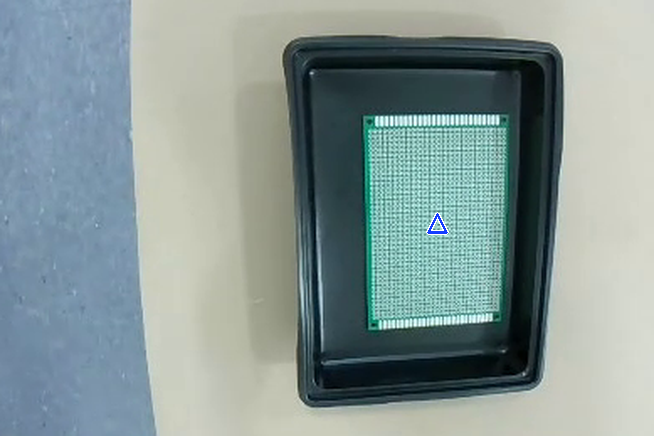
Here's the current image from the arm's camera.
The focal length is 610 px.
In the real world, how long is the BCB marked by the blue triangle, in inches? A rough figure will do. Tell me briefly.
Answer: It's 5 inches long.
